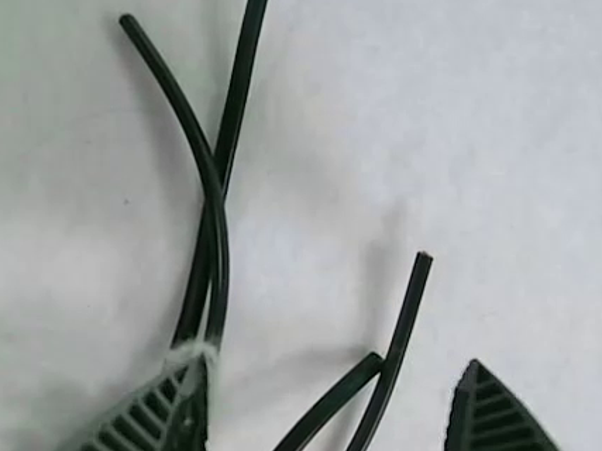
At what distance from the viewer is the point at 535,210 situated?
0.18 meters

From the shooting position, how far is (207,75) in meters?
0.15

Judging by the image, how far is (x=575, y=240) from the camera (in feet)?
0.59

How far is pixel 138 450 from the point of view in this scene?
9.5 cm

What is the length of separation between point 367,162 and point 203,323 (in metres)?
0.06

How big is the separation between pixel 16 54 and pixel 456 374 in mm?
137

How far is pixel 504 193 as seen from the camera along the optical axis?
175mm

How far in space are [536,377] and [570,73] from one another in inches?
3.22

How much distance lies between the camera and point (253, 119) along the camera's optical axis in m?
0.16

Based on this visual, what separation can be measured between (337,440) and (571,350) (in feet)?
0.23

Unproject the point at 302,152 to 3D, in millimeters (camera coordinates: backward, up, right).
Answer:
(-161, 18, 0)

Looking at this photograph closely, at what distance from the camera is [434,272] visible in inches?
6.75

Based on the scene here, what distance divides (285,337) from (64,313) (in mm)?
55

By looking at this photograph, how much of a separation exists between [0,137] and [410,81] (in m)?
0.10

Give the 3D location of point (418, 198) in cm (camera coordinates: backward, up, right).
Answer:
(-16.9, 0.7, 3.0)

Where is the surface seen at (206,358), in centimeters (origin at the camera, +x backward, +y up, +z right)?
(-15.6, -3.3, -2.3)

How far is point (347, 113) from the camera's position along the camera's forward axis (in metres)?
0.16

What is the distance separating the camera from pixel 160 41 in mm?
151
